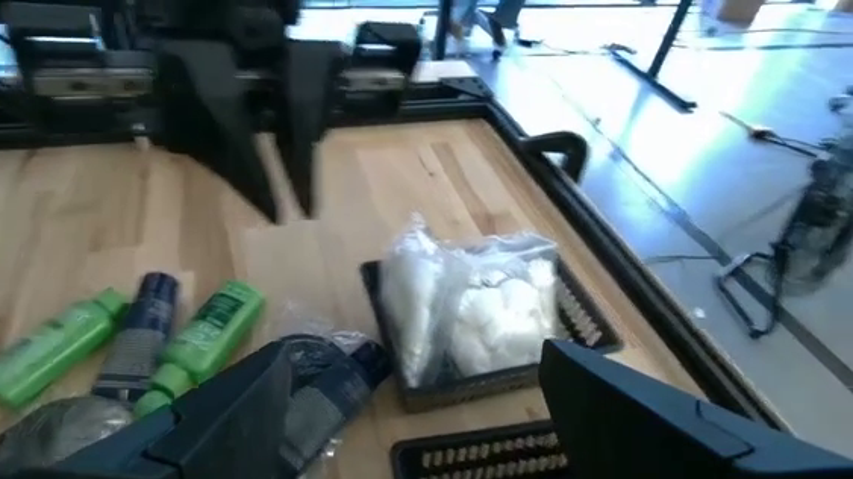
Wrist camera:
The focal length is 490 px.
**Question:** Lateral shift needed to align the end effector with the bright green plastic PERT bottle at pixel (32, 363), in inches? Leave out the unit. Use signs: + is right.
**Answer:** -9

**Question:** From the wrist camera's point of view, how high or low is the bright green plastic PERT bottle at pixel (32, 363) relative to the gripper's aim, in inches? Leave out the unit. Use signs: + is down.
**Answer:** 4

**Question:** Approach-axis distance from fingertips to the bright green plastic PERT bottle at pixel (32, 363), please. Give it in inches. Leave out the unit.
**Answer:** 7

